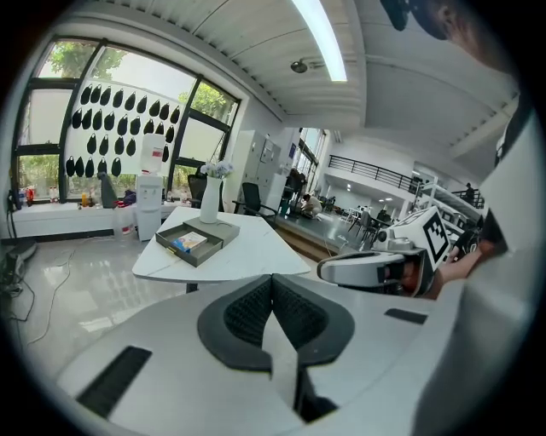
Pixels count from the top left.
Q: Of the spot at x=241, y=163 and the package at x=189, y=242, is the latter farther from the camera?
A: no
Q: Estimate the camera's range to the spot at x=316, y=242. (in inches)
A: 98.2
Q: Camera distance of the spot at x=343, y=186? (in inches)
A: 214.1
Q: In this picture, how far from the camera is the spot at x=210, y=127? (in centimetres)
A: 198.5
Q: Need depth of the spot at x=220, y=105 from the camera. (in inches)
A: 76.1
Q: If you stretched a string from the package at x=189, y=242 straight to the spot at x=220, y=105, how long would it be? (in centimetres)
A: 276.3
